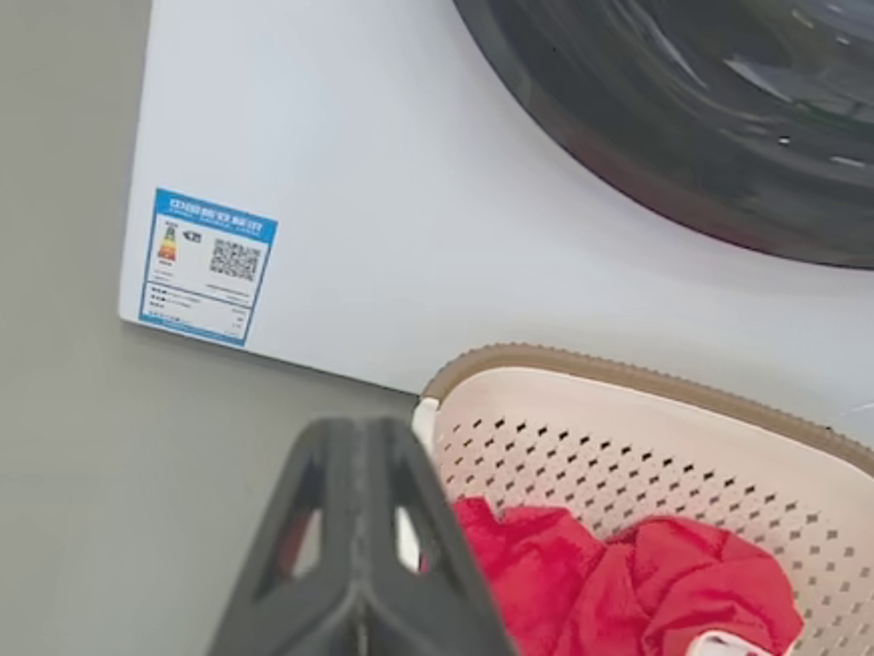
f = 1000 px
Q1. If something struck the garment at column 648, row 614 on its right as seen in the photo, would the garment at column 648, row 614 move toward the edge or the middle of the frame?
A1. the middle

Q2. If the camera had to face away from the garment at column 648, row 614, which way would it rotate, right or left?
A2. left

